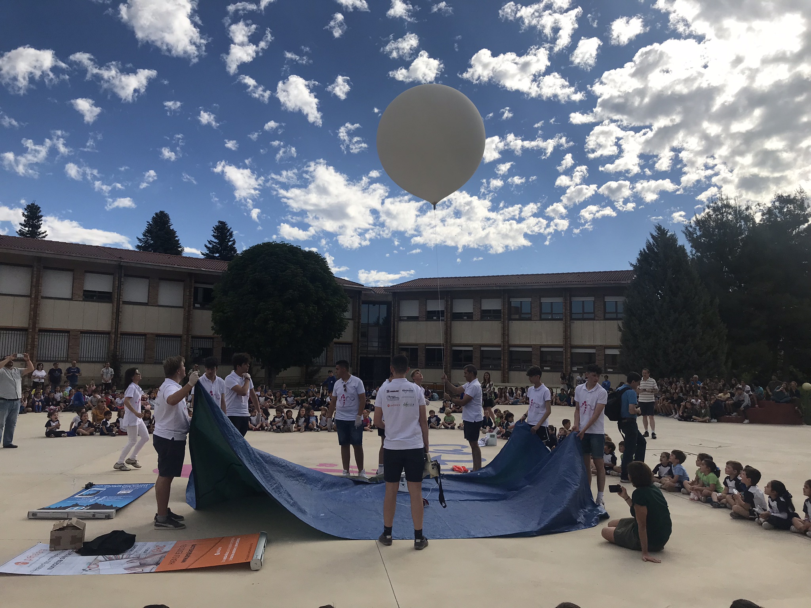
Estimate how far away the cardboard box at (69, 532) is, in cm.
444.9
